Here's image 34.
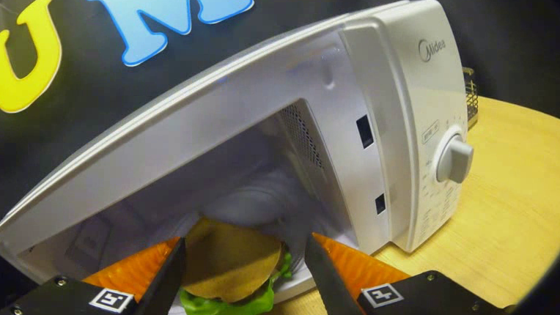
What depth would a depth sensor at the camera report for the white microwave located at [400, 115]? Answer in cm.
Around 12.1 cm.
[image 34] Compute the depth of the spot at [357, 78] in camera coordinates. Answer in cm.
Around 12.1 cm.
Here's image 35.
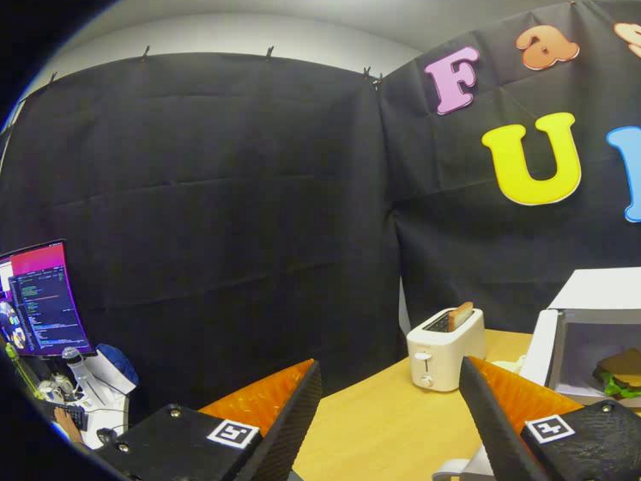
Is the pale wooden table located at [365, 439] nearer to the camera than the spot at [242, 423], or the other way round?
The spot at [242, 423].
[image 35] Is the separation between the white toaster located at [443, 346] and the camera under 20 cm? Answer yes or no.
No.
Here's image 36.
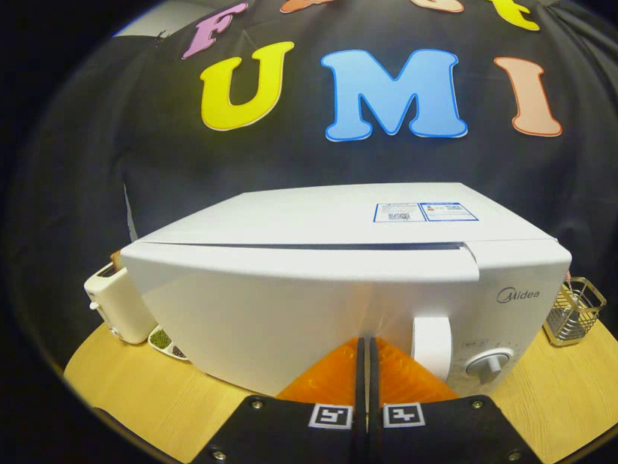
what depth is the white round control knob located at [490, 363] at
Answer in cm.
Around 11.8 cm.
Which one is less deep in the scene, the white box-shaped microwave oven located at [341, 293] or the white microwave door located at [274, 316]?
The white box-shaped microwave oven.
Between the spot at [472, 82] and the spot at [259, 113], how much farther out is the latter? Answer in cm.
Around 20.5 cm.
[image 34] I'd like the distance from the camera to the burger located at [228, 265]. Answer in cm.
Around 17.7 cm.
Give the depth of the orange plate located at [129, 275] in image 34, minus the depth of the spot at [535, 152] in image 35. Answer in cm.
-54.1 cm.
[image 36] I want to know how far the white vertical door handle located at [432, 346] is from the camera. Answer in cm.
Around 10.2 cm.
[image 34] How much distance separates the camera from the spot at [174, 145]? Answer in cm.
Around 10.2 cm.
